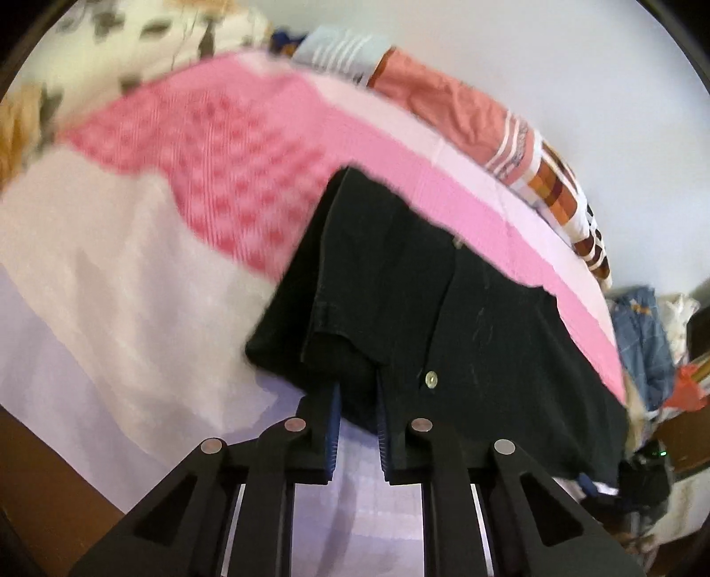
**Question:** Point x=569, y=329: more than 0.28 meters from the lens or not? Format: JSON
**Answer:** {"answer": true}

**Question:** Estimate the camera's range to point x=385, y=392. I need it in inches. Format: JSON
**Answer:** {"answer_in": 3.8}

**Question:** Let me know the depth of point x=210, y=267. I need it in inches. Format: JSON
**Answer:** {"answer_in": 6.1}

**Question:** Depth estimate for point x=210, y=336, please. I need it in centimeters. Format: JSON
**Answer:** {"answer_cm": 13.6}

